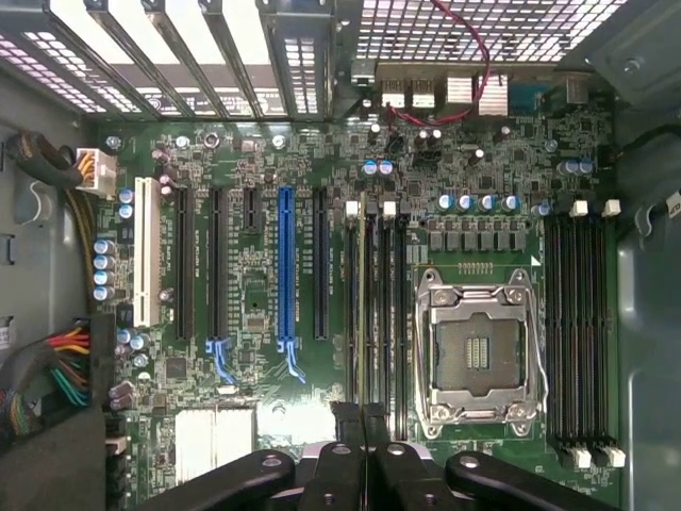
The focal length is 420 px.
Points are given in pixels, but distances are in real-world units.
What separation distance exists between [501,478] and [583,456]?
0.662 ft

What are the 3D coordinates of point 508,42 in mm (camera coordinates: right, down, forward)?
(85, -110, 209)

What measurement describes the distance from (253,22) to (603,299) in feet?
0.819

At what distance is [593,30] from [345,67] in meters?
0.123

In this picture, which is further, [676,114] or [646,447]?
[646,447]

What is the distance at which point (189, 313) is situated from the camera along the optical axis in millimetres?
254

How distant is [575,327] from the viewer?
0.855ft

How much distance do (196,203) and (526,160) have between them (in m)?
0.209

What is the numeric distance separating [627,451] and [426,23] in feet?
0.902

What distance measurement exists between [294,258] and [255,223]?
1.24 inches

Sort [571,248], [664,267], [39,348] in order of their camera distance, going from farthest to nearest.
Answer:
[571,248]
[664,267]
[39,348]

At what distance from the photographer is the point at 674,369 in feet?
0.740

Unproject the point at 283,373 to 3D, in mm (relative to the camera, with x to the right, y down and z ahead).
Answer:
(-34, 69, 256)

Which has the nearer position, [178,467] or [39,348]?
[39,348]

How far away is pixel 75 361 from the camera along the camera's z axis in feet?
0.738

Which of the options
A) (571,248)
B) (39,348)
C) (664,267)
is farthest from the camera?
(571,248)

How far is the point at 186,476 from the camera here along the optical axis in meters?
0.244

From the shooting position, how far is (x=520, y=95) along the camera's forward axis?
256 mm

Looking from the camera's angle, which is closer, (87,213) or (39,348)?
(39,348)

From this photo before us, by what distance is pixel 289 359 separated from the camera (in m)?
0.243

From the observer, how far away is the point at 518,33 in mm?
200

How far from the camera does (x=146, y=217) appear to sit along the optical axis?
0.798 ft

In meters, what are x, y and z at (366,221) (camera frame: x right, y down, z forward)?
(0.016, -0.023, 0.253)
